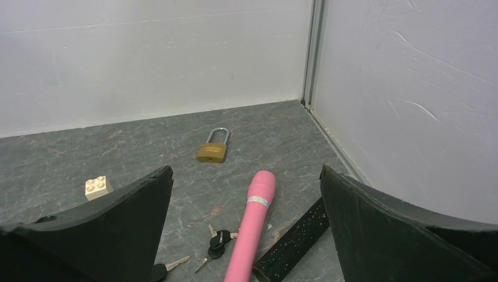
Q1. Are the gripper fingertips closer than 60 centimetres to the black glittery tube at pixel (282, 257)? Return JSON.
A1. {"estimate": true}

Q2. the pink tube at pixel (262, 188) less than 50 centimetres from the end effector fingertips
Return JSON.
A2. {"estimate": true}

